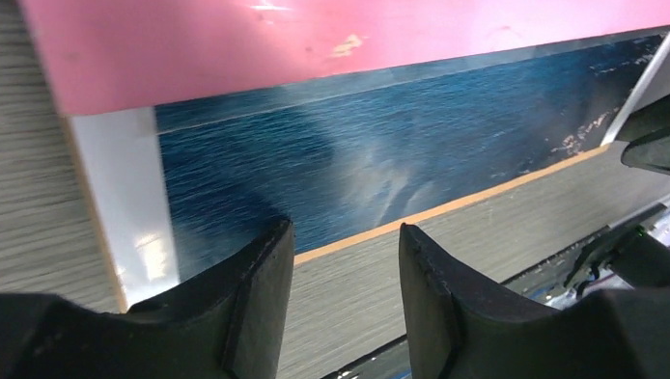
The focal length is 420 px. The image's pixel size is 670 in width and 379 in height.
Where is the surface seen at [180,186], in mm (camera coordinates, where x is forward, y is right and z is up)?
(117, -43, 1)

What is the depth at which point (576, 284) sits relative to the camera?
1.612ft

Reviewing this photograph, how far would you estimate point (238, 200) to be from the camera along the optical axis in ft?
0.435

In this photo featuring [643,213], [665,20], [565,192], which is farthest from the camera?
[643,213]

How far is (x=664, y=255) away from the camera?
1.516 ft

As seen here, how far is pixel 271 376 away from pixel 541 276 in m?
0.375

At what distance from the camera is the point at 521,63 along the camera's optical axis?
0.536ft

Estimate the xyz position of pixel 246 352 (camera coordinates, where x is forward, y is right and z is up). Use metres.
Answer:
(0.086, -0.018, -0.033)

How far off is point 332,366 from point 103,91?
24.1 cm

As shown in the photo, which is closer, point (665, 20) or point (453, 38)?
point (453, 38)

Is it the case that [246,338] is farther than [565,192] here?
No

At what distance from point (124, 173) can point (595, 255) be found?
1.639 feet

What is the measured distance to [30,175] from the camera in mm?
96

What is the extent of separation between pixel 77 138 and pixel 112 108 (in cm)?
3.6

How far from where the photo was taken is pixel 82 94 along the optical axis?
0.062 meters

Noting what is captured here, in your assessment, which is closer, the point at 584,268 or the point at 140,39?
the point at 140,39

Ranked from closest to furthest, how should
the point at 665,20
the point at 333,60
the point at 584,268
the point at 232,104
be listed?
1. the point at 333,60
2. the point at 232,104
3. the point at 665,20
4. the point at 584,268

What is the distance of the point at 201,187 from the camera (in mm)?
121

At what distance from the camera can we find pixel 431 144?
167mm

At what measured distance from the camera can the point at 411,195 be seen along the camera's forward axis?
0.185 meters

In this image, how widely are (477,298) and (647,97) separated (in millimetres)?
287

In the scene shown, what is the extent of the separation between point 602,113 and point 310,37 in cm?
22.9

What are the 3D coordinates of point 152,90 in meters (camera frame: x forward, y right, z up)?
(0.067, -0.029, 0.016)
